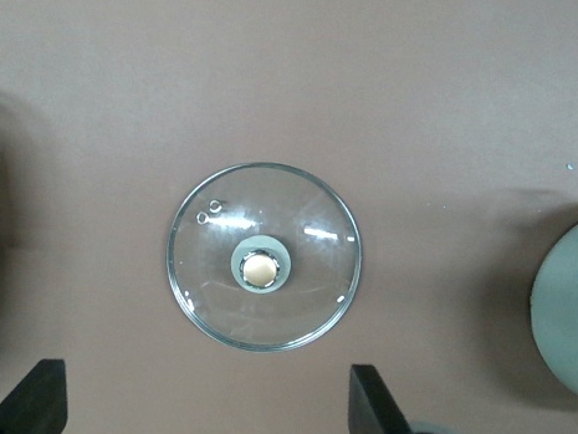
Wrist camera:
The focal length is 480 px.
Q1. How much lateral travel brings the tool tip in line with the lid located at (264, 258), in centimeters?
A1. Looks like 3.9 cm right.

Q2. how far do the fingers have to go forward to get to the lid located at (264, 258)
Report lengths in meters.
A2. Still 0.400 m.

